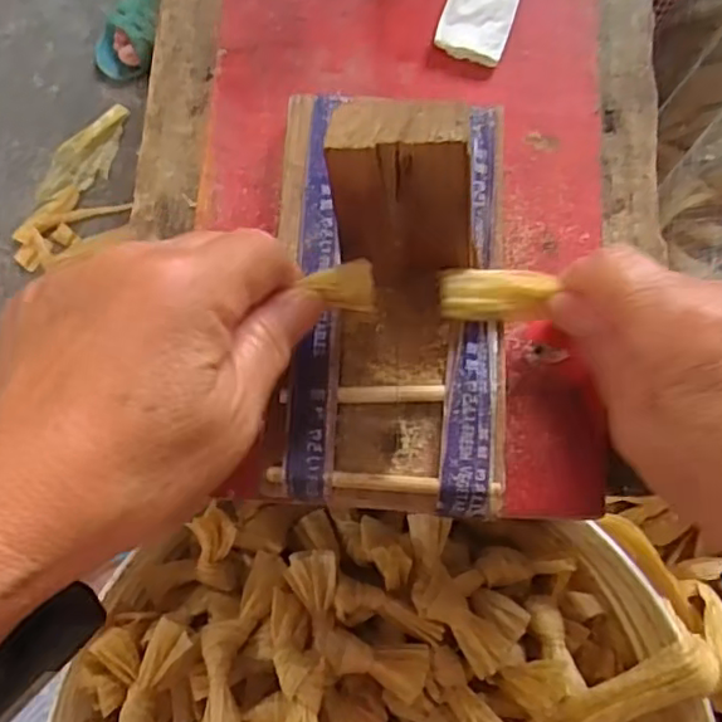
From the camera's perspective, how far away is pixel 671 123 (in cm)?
66.4

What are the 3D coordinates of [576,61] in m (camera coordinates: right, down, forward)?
(0.095, -0.132, 0.316)

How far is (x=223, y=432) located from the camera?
0.642 ft

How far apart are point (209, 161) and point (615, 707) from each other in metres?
0.30

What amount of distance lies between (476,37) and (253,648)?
289 mm

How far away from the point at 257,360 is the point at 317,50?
0.569ft

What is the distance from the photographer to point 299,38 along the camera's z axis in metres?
0.32

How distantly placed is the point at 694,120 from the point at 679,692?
0.52m

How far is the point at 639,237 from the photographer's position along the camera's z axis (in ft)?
1.01

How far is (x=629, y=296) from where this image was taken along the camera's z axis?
0.761 ft

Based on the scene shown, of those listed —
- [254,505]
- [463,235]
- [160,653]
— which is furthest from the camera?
[254,505]

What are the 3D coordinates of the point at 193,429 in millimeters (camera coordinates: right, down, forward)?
(-44, 18, 189)

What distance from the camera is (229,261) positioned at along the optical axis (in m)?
0.21

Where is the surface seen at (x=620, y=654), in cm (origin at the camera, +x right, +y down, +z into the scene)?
(13.4, 15.2, 37.2)

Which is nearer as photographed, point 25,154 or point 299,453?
point 299,453

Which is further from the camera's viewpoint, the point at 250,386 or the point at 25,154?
the point at 25,154

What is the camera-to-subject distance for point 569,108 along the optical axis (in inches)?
12.24

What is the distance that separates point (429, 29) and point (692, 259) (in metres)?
0.41

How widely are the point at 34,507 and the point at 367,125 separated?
13.7 centimetres

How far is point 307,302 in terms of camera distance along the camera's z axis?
24.0cm

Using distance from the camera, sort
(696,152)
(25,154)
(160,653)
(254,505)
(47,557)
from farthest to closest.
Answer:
(25,154)
(696,152)
(254,505)
(160,653)
(47,557)

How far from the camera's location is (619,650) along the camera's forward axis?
0.37 m
